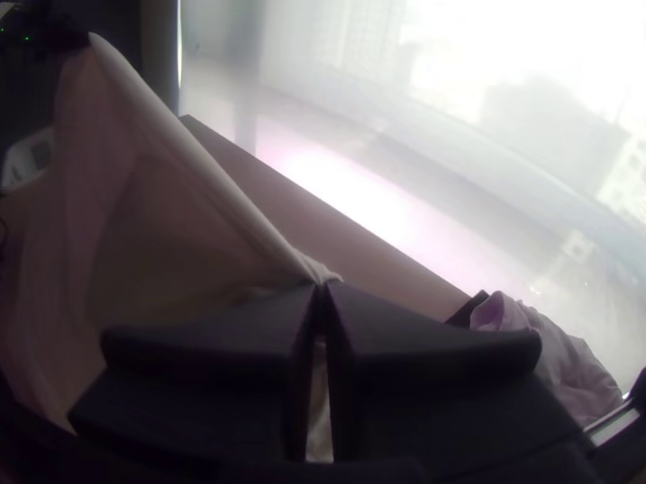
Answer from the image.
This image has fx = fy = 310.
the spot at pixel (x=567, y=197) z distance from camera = 41 centimeters
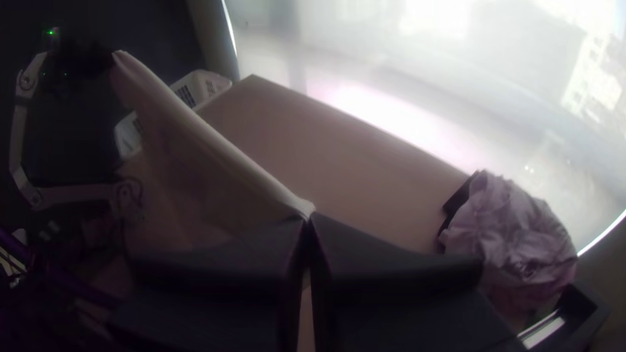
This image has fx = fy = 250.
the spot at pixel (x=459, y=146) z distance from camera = 67 centimeters
